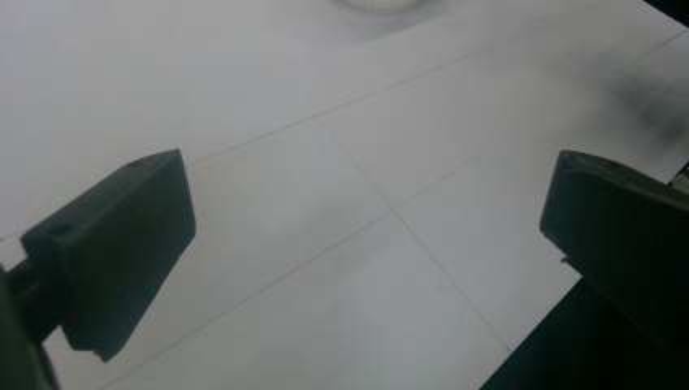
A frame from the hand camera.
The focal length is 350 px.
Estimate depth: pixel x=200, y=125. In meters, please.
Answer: approximately 0.239 m
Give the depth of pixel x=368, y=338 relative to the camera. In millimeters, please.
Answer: approximately 190 mm
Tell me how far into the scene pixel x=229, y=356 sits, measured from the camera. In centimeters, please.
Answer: approximately 17.2 cm
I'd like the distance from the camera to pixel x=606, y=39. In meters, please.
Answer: approximately 0.423 m
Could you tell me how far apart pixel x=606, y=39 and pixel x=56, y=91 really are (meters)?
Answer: approximately 0.555 m
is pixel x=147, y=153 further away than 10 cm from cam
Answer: yes
